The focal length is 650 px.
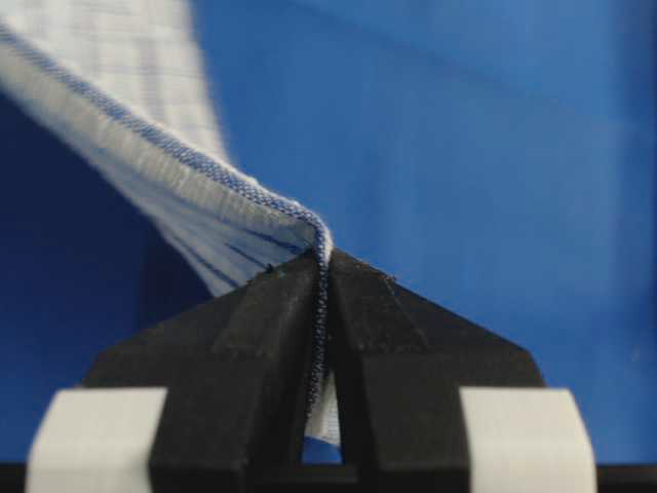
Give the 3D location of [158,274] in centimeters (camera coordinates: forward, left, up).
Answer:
(27.1, 6.6, -1.1)

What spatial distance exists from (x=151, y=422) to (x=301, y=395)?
63mm

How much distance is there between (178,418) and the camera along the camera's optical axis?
0.254 feet

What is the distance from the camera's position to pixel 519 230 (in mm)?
349

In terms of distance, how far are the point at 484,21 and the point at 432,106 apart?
0.074m

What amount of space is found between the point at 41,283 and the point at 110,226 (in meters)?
0.035

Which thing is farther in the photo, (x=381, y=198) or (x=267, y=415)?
(x=381, y=198)

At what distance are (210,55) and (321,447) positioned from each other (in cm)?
18.5

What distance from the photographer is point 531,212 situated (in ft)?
1.165

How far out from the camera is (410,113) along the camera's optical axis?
0.343m

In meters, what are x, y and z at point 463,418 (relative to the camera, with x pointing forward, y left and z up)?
(0.080, -0.018, -0.021)

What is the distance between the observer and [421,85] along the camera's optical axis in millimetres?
351

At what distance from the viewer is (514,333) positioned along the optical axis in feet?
1.080

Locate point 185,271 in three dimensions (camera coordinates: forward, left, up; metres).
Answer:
(0.273, 0.055, -0.010)

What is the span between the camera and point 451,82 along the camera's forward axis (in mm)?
359

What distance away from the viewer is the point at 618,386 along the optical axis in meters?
0.342

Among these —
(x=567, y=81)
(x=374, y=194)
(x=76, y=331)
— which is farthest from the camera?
(x=567, y=81)

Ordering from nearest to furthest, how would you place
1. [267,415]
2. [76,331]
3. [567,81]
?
[267,415]
[76,331]
[567,81]

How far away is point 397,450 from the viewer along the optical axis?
0.254 ft

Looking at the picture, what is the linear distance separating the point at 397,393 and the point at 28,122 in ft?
0.753

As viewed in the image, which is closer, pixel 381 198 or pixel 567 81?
pixel 381 198

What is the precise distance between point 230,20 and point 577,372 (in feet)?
0.817
